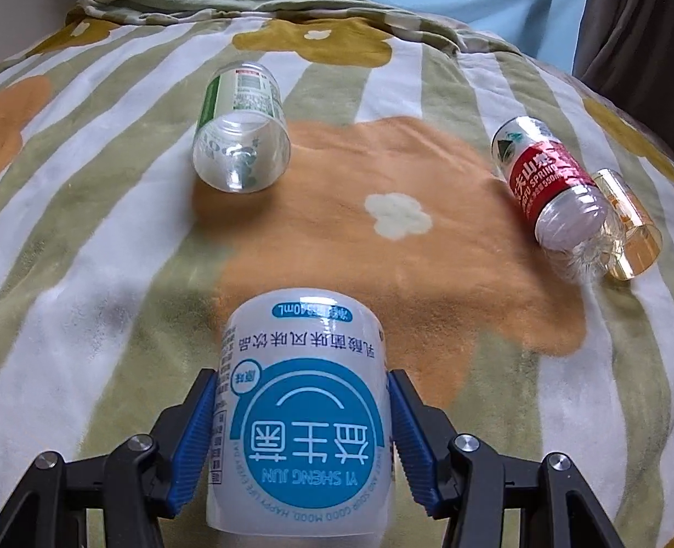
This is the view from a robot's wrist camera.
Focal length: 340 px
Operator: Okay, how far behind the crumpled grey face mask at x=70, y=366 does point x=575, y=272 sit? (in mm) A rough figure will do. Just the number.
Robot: crumpled grey face mask not visible
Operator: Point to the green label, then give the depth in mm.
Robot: x=209, y=100, 192 mm
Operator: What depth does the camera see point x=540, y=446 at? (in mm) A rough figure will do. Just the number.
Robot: 124
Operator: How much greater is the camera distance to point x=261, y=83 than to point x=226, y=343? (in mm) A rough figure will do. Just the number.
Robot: 102
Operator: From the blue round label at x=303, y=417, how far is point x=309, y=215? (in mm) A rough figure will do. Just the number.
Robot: 145
